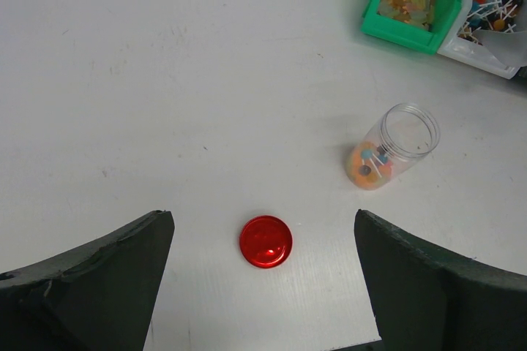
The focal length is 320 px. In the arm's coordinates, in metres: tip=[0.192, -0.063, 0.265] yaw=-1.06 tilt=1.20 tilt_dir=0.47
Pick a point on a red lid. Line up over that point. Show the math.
Red lid: pixel (266, 242)
Spot straight below the gripper: (244, 256)
Offset right in the picture ≈ 0.028 m
Offset up in the picture ≈ 0.017 m
Picture right, in the arm's axes = (cos(yaw), sin(yaw)) = (cos(-1.06), sin(-1.06)) = (0.489, -0.872)
Picture up, in the arm's axes = (-sin(yaw), cos(yaw)) = (0.872, 0.489)
Move = offset right × picture right + offset up × picture up = 0.028 × (0.489, -0.872) + 0.017 × (0.872, 0.489) = (0.029, -0.016) m
Goal = tip + move = (0.192, -0.063) + (0.029, -0.016) = (0.221, -0.079) m
Length of the move = √(0.029² + (-0.016)²) = 0.033 m
Already lined up (within 0.02 m)? 0.033 ≥ 0.02, so no
